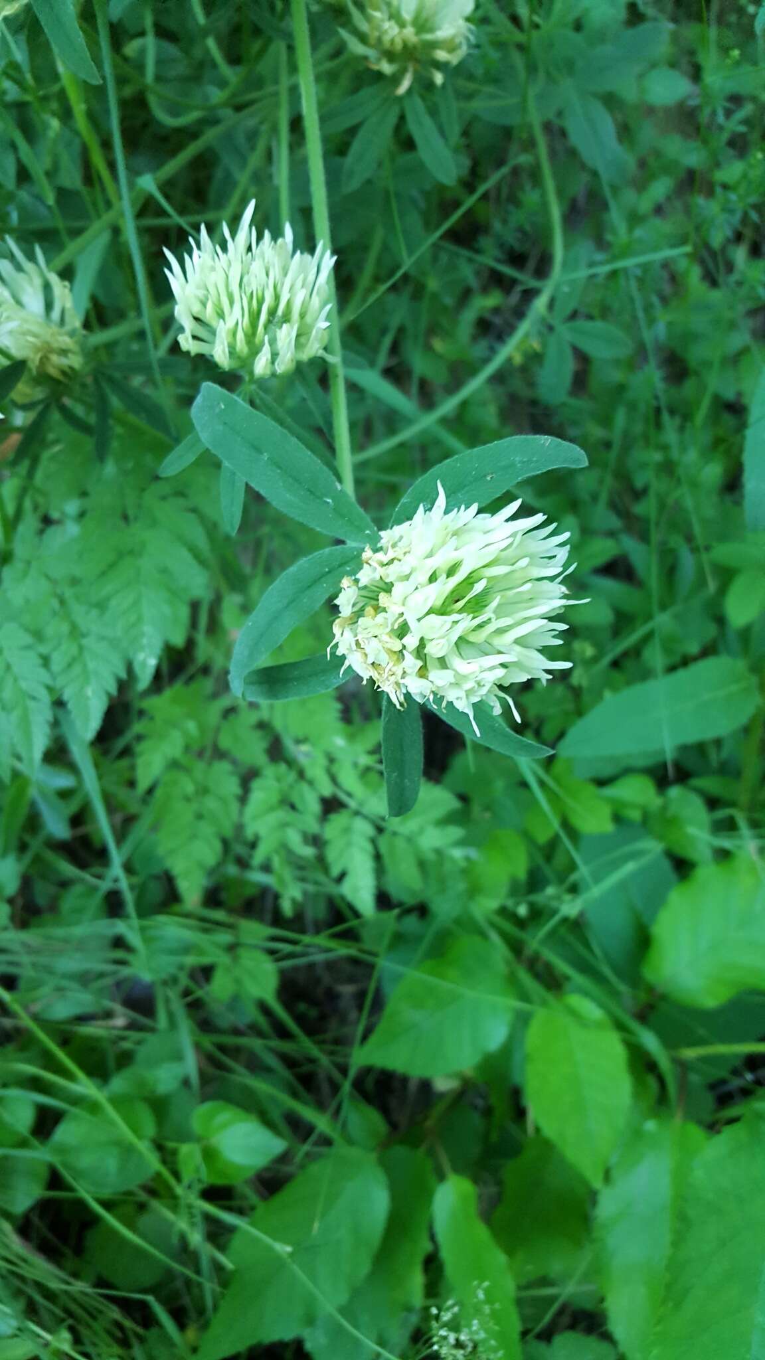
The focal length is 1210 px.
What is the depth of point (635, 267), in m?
0.326
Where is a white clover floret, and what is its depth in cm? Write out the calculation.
Position in the image: (456, 605)
Opposite edges: (339, 652), (565, 562)
Apparent size = sqrt((565 - 339)**2 + (652 - 562)**2) = 243 px
True size ~ 3.9 cm
Distance from the camera = focal length * true size / apparent size = 1210 * 3.9 / 243 = 19.4 cm
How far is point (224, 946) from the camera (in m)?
0.314
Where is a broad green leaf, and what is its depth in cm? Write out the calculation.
Position in the image: (667, 712)
Opposite edges: (558, 747), (756, 683)
Apparent size = sqrt((756 - 558)**2 + (747 - 683)**2) = 208 px
True size ~ 5.2 cm
Distance from the camera = focal length * true size / apparent size = 1210 * 5.2 / 208 = 30.2 cm
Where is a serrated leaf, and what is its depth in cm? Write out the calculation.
Position in the image: (578, 1082)
Opposite edges: (564, 997), (595, 1185)
Apparent size = sqrt((595 - 564)**2 + (1185 - 997)**2) = 191 px
True size ~ 4.2 cm
Distance from the camera = focal length * true size / apparent size = 1210 * 4.2 / 191 = 26.6 cm
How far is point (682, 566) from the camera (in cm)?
33.7
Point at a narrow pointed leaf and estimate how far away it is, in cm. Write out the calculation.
Position in the image: (489, 472)
Opposite edges: (396, 506), (575, 443)
Apparent size = sqrt((575 - 396)**2 + (506 - 443)**2) = 190 px
True size ~ 3.2 cm
Distance from the camera = focal length * true size / apparent size = 1210 * 3.2 / 190 = 20.4 cm
